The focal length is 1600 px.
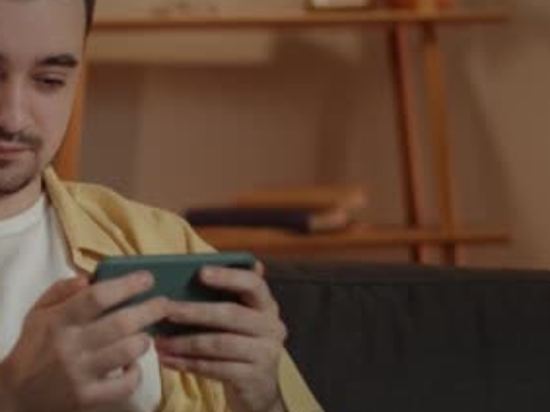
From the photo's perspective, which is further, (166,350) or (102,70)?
(102,70)

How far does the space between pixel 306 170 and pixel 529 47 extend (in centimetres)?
54

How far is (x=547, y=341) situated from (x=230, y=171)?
1.94 meters

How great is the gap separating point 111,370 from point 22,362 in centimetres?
7

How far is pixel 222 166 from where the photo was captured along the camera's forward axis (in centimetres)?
347

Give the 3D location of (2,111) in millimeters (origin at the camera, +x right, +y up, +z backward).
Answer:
(-224, 78, -1304)

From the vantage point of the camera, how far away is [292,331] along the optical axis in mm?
1531

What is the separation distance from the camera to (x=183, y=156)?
3.47 m

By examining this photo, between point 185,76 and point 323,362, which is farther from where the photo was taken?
point 185,76

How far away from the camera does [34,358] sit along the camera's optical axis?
3.80 feet

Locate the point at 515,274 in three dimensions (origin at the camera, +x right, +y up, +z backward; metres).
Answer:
(0.24, -0.07, -1.64)

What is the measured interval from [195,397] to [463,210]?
2179mm

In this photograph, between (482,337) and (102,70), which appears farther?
(102,70)

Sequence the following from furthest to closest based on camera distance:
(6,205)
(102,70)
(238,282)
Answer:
(102,70)
(6,205)
(238,282)

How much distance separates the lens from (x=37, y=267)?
4.53 ft

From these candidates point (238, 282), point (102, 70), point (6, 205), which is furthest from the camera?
point (102, 70)

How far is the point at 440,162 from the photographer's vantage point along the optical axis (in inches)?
126

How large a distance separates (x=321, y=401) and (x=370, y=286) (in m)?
0.16

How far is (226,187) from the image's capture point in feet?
11.4

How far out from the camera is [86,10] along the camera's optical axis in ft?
4.57

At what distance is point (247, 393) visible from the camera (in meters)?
1.27

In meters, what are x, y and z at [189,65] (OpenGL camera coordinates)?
(-0.19, 0.31, -3.46)

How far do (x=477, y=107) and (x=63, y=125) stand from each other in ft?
7.28
